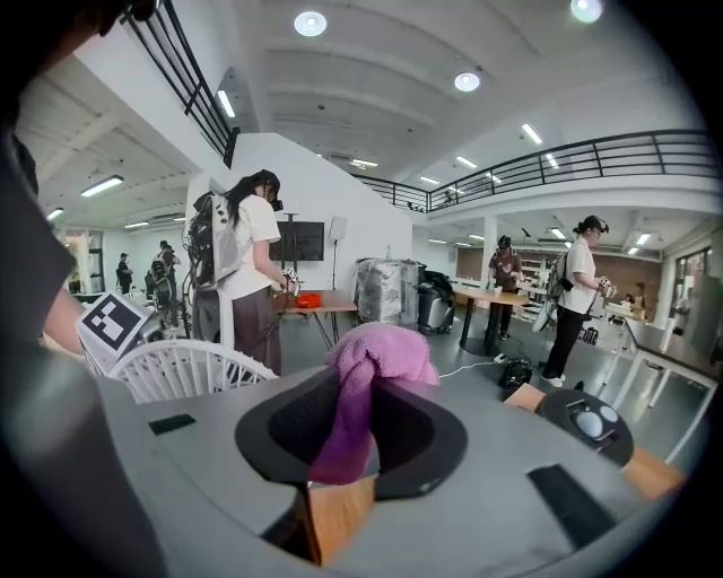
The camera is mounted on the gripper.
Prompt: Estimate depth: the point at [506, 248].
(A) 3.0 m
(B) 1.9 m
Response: B

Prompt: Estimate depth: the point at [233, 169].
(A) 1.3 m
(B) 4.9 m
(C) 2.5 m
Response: C

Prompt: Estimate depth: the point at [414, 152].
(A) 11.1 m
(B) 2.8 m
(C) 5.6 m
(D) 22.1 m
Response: C

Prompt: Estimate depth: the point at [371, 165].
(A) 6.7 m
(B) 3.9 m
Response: A

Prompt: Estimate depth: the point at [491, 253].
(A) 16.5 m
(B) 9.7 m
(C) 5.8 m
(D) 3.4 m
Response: D

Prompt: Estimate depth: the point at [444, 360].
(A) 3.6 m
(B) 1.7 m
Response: B

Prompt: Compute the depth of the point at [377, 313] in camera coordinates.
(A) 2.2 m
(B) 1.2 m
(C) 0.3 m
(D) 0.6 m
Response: A

